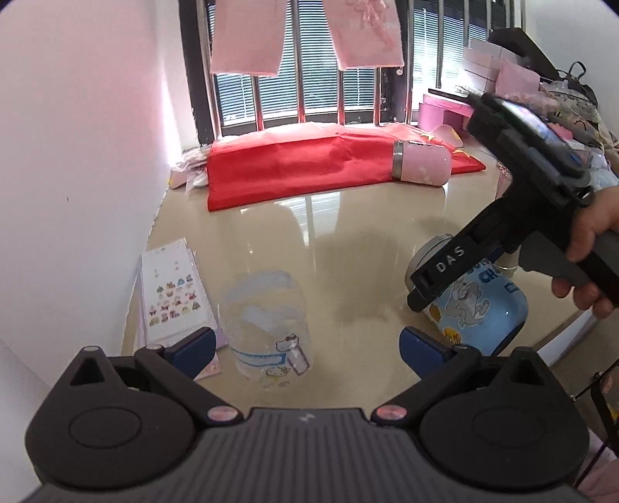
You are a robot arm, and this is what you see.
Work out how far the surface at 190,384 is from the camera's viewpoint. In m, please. 0.072
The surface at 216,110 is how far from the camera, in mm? 753
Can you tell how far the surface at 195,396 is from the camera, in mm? 67
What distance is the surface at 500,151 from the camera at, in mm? 138
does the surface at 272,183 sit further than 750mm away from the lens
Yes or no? No
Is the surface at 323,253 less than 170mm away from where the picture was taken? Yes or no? No
